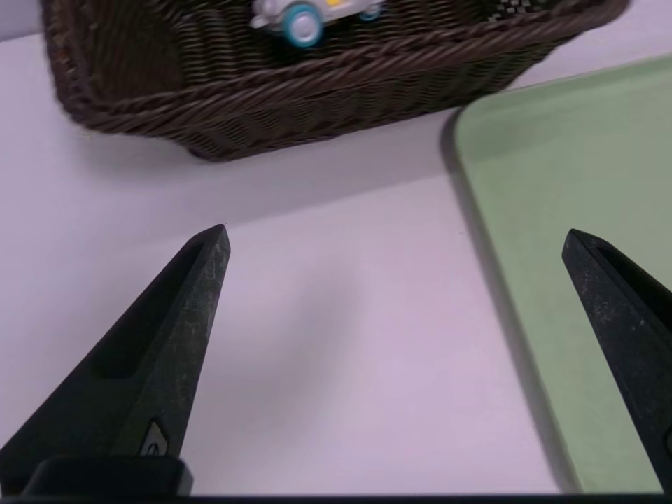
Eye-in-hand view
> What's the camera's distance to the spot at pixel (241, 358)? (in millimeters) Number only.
269
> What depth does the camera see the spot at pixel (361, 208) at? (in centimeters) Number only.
29.5
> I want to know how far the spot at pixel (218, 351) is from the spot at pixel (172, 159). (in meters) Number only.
0.141
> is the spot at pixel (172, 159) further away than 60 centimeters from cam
Nope
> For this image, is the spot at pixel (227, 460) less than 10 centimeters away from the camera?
Nope
